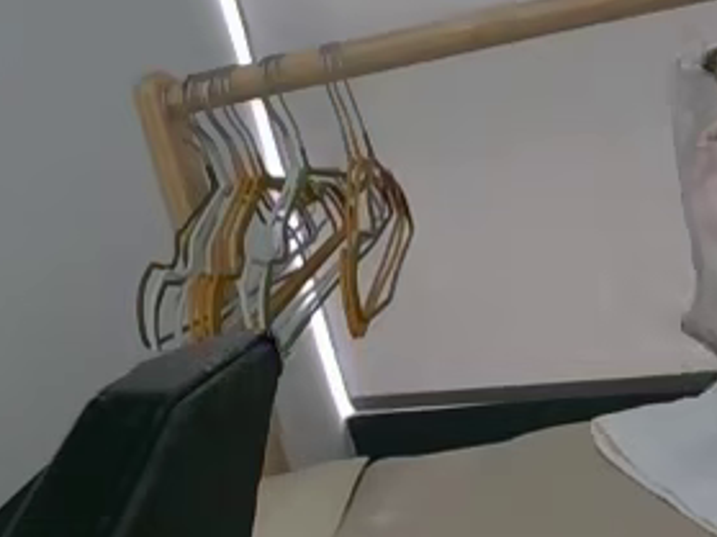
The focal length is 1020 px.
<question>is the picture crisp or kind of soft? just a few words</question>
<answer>soft and a bit blurry</answer>
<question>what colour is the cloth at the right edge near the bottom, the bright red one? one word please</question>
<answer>white</answer>
<question>Is the camera more than 1000 mm away from the wooden rail at (543,8)?</question>
<answer>no</answer>
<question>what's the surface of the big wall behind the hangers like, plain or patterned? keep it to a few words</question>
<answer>plain and smooth</answer>
